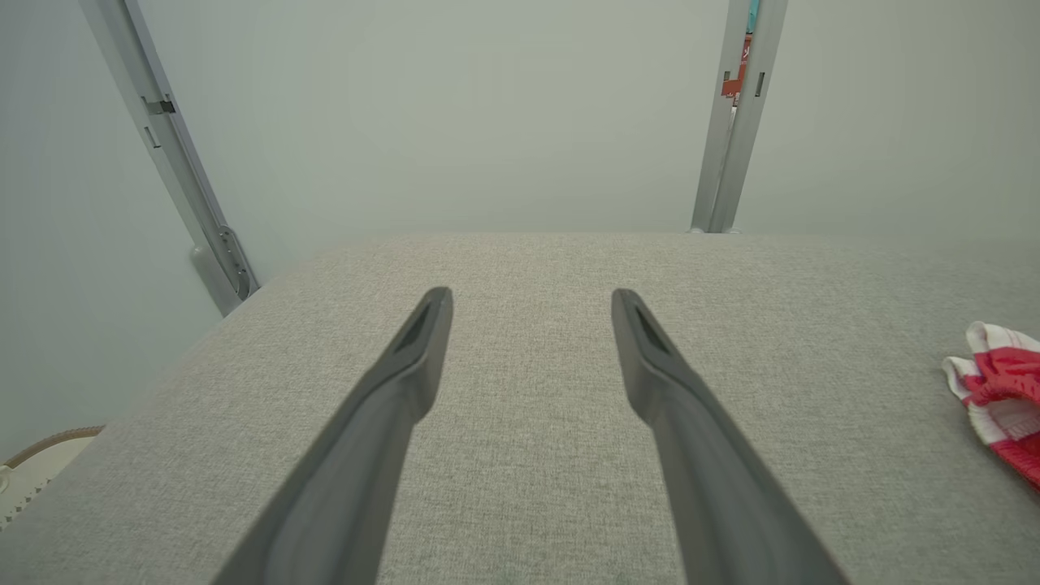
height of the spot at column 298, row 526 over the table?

It's 140 mm up.

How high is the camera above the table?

It's 194 mm up.

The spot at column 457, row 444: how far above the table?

Its height is 0 mm.

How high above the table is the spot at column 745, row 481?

Its height is 132 mm.

